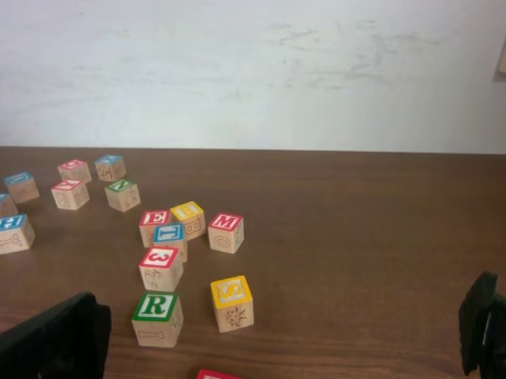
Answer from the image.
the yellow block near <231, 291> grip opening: 3.0 cm.
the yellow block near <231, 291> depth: 28.9 cm.
